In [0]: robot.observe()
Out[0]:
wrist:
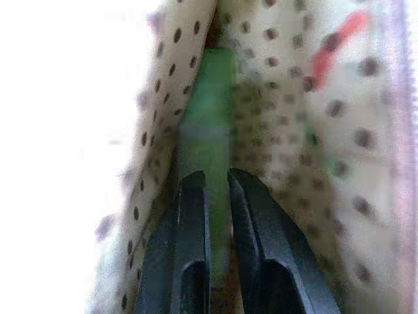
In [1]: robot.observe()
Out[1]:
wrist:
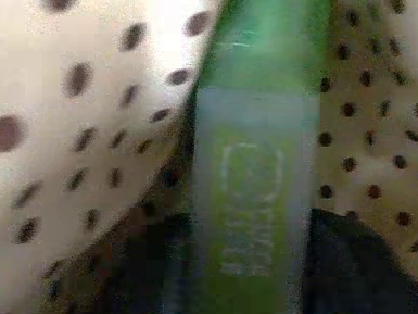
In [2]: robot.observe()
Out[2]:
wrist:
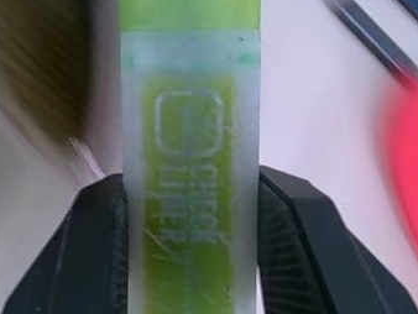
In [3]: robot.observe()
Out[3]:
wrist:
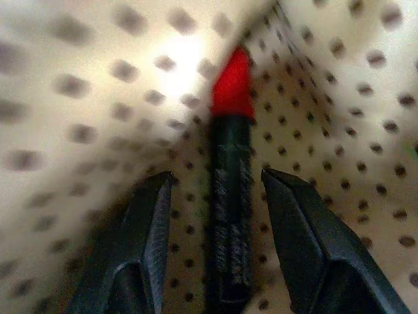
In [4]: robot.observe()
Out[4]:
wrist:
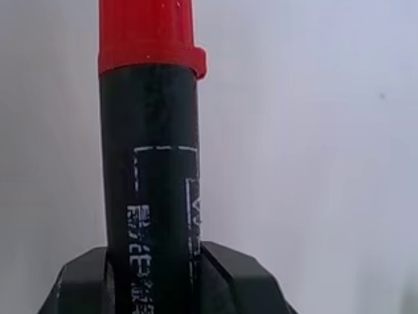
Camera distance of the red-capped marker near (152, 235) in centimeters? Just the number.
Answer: 8.4
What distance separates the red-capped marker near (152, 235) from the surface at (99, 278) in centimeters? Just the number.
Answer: 1.2
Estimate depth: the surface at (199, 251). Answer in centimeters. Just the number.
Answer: 8.9
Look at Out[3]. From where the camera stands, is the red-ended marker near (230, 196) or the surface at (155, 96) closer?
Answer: surface at (155, 96)
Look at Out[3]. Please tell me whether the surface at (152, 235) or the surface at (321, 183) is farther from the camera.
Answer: surface at (321, 183)
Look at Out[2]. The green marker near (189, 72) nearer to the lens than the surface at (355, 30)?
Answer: yes
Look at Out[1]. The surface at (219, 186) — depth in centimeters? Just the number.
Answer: 8.1
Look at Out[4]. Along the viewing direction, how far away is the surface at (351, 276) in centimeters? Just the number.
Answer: 15.7
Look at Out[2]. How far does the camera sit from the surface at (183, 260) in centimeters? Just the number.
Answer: 9.0
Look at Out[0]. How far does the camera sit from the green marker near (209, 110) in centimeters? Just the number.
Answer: 11.2
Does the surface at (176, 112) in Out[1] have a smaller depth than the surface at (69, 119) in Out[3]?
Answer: no
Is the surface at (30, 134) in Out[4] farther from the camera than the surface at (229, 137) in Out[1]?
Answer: yes
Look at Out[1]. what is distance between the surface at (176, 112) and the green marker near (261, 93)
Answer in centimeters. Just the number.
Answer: 1.7
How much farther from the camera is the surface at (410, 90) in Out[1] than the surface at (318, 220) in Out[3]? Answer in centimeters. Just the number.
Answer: 2.9
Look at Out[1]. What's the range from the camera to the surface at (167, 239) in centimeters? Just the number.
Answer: 8.0
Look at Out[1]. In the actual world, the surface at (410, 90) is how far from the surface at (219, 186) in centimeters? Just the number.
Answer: 5.1
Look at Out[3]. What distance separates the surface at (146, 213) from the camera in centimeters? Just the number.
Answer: 6.9
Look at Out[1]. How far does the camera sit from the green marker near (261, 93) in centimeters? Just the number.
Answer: 7.9
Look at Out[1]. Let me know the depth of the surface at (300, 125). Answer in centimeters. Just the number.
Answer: 7.9
